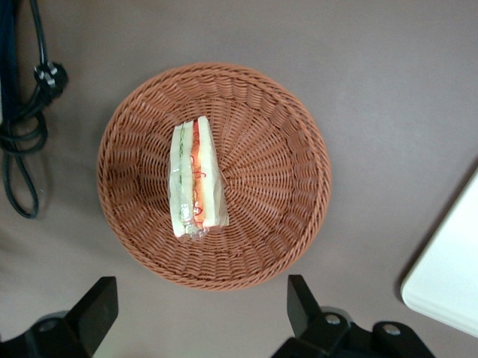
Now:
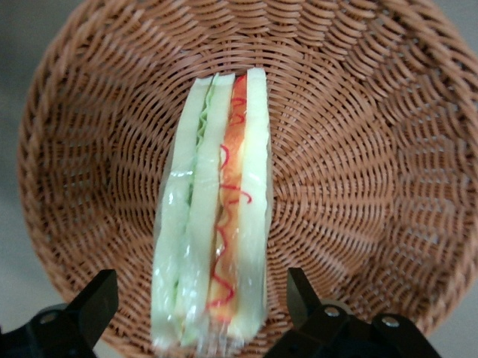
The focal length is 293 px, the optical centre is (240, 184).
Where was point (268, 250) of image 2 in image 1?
[233, 208]
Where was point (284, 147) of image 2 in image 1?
[226, 150]
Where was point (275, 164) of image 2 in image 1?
[224, 160]
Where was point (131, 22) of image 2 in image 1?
[140, 108]
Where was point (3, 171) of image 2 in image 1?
[81, 195]
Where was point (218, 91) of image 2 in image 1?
[186, 130]
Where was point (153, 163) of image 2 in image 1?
[162, 173]
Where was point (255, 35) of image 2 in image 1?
[200, 99]
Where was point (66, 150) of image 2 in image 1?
[118, 174]
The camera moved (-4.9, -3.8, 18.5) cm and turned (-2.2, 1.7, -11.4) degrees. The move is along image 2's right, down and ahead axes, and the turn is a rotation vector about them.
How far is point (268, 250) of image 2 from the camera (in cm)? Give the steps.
Match in image 1: (233, 208)
Lens distortion: small
Without the rotation = (233, 208) rotated by (2.2, -1.7, 11.4) degrees = (221, 194)
Parallax in y = 194 − 250 = -56 px
Pixels from centre = 194 − 184 = 10 px
Depth = (focal length × move down − pixels from centre × move ahead) / parallax = (293 × (-3.8) − 10 × 18.5) / (-56) = (-1113.4 − 185) / (-56) = -1298.4 / (-56) = 23.2 cm
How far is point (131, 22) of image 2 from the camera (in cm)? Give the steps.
Match in image 1: (140, 108)
Lens distortion: small
Without the rotation = (140, 108) rotated by (2.2, -1.7, 11.4) degrees = (148, 75)
Parallax in y = 75 − 22 = 53 px
Pixels from centre = 75 − 184 = -109 px
Depth = (focal length × move down − pixels from centre × move ahead) / parallax = (293 × (-3.8) − (-109) × 18.5) / 53 = (-1113.4 − (-2016.5)) / 53 = 903.1 / 53 = 17.0 cm
